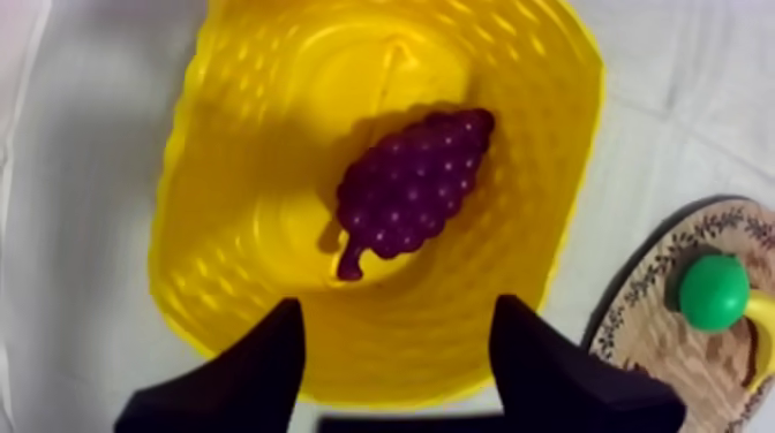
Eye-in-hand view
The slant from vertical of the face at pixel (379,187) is 73°.
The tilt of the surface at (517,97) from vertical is 15°.
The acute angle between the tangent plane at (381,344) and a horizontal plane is 79°.
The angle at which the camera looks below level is 80°.
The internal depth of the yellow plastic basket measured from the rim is 0.11 m.
